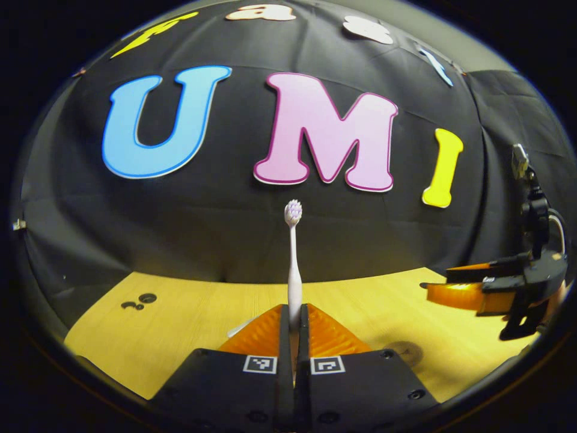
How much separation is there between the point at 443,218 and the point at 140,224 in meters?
0.959

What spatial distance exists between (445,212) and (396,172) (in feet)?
1.055

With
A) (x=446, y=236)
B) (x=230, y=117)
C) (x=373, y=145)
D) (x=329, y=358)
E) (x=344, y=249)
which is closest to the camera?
(x=329, y=358)

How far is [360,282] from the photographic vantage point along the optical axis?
545 mm

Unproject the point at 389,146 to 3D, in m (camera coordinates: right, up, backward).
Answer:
(0.258, 0.209, -0.420)

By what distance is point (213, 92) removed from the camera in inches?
12.13

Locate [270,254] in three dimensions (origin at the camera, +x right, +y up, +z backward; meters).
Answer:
(-0.047, -0.111, -0.481)

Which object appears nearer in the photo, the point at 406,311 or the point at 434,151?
the point at 406,311

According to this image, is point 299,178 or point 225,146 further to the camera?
point 299,178

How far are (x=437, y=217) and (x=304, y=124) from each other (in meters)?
0.574

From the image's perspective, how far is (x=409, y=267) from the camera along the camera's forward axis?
601 millimetres

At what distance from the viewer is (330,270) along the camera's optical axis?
0.528 metres

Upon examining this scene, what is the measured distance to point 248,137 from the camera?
0.363m

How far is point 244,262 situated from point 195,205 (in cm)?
20.8

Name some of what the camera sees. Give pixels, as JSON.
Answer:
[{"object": "toothbrush", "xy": [294, 264]}]

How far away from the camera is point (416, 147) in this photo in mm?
434

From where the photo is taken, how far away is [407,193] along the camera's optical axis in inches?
18.88

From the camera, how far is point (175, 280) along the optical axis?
0.475 metres
